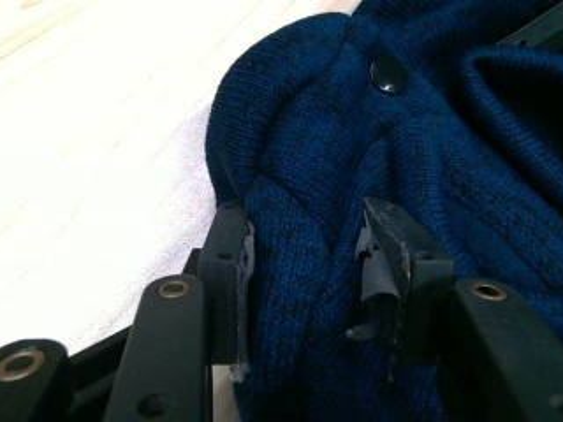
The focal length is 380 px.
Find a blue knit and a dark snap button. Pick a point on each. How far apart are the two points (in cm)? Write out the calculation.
Blue knit: at (467, 176), depth ~ 9.4 cm
Dark snap button: at (384, 74), depth ~ 10.2 cm
Gap in the image plane ~ 3.3 cm
Depth gap = 10.2 - 9.4 = 0.8 cm
Total distance = sqrt(gap in the image plane**2 + depth gap**2) = sqrt(3.3**2 + 0.8**2) = 3.4 cm
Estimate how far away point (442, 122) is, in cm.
9.8
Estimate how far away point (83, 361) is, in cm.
6.4
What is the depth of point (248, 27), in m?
0.148
